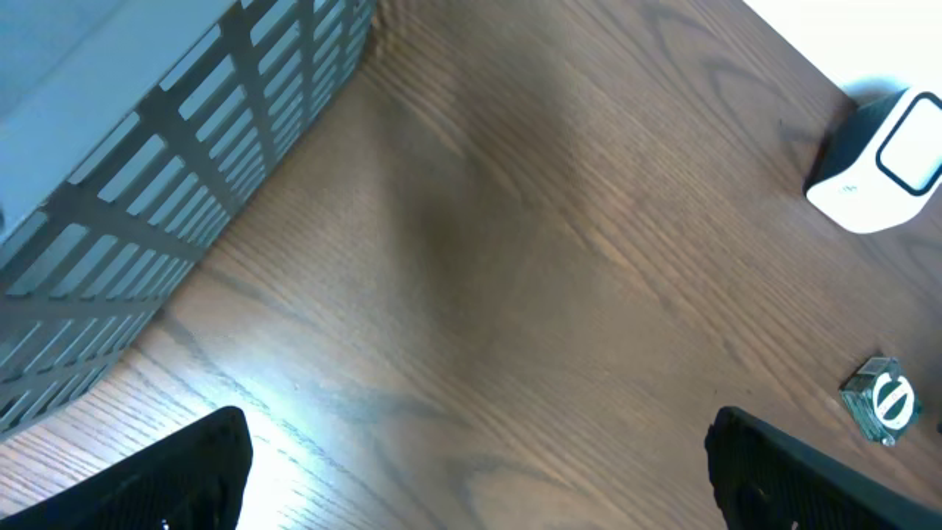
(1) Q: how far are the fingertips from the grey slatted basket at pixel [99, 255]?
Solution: 17.4 centimetres
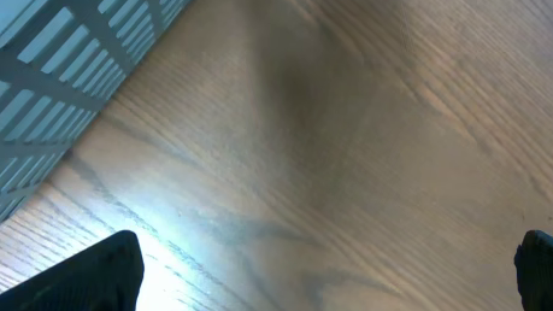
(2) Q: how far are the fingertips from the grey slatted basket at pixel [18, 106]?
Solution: 17.2 centimetres
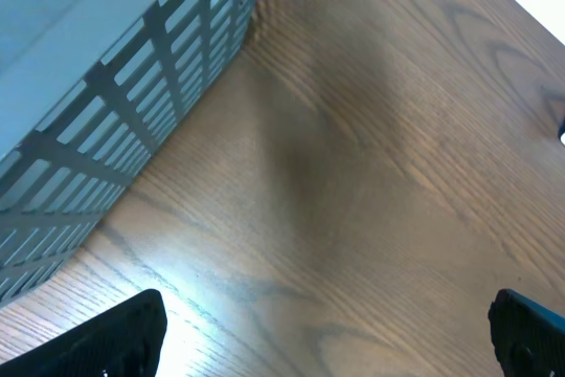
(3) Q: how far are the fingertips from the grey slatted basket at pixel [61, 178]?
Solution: 17.4 centimetres
